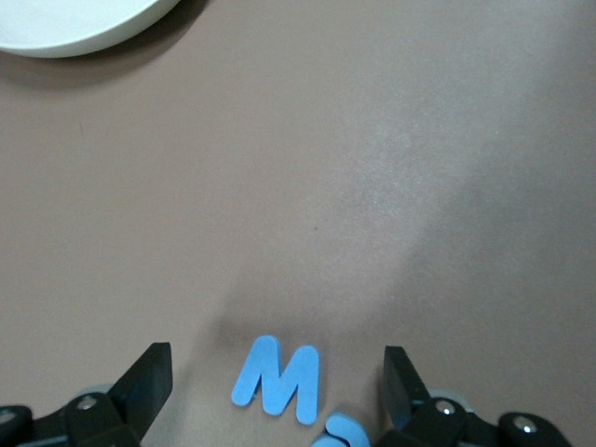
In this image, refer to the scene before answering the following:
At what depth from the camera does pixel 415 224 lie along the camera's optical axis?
17.9 cm

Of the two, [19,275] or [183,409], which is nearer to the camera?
[183,409]

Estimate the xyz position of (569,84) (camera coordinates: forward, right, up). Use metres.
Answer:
(0.192, 0.144, 0.077)

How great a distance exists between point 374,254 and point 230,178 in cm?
8.8

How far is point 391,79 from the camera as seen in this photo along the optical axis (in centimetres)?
20.5

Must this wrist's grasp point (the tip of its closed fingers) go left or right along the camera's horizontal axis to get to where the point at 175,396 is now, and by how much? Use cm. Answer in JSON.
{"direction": "left", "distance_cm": 4.8}

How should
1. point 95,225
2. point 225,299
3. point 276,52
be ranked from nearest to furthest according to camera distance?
1. point 225,299
2. point 95,225
3. point 276,52

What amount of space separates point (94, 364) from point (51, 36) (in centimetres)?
20.7

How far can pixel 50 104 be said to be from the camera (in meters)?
0.23

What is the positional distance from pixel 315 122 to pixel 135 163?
106mm

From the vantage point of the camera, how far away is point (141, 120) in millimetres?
217

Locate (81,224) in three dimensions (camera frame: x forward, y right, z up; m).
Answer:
(0.200, -0.123, 0.001)

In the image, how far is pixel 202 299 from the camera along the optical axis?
0.18m

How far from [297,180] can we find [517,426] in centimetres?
13.9

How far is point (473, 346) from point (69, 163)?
0.787 feet

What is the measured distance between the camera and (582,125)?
0.605ft

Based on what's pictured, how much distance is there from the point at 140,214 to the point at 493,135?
0.19m

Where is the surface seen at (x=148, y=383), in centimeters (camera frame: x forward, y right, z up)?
(12.8, -5.5, -5.6)

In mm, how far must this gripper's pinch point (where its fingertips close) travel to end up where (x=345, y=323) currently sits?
36

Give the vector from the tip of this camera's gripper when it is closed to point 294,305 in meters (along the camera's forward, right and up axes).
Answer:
(0.010, 0.007, 0.024)

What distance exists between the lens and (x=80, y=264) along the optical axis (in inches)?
7.61

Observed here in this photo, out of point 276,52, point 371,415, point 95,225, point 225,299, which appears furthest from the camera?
point 276,52

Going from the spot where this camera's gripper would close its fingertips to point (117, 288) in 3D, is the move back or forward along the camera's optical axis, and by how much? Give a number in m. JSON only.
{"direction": "forward", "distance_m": 0.023}

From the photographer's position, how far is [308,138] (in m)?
0.20

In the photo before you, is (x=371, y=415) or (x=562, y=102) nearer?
(x=371, y=415)

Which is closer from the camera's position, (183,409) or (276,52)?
(183,409)

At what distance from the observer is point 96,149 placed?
0.21 metres
